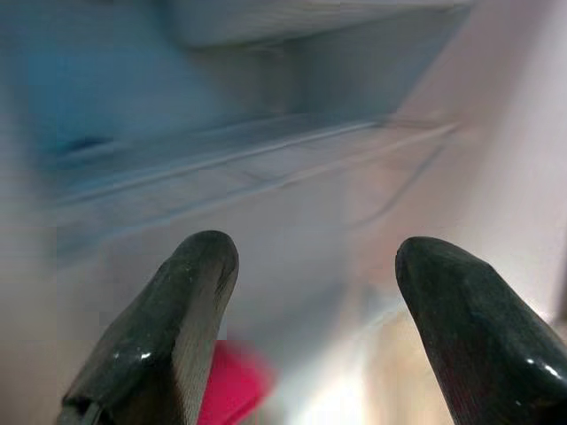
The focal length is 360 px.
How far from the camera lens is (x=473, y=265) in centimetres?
7.4

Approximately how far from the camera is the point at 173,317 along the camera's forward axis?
61 millimetres

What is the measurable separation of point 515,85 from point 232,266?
323 millimetres

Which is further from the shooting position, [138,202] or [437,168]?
[437,168]

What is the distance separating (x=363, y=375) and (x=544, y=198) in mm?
226

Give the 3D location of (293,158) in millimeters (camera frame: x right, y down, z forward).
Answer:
(5, -47, 310)

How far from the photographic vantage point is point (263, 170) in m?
0.290

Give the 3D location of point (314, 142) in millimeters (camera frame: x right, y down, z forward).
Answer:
(25, -69, 350)

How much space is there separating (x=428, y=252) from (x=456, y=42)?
322 mm

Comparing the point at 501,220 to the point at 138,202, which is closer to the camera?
the point at 138,202

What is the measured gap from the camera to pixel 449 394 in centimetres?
7.3

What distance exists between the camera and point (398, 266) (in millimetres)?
101

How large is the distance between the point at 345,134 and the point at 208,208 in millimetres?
189

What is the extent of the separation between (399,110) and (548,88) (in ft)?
0.470

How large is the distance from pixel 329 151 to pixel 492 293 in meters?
0.266

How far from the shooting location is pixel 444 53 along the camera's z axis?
0.343 metres

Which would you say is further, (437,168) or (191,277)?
(437,168)

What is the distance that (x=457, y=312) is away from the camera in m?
0.068

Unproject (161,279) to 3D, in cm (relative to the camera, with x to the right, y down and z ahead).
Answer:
(-2.5, 1.3, 7.0)

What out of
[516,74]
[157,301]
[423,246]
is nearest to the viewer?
[157,301]

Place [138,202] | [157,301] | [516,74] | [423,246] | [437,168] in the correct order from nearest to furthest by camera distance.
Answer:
[157,301]
[423,246]
[138,202]
[516,74]
[437,168]

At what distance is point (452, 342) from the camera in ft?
0.230

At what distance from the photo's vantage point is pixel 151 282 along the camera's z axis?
0.070 metres
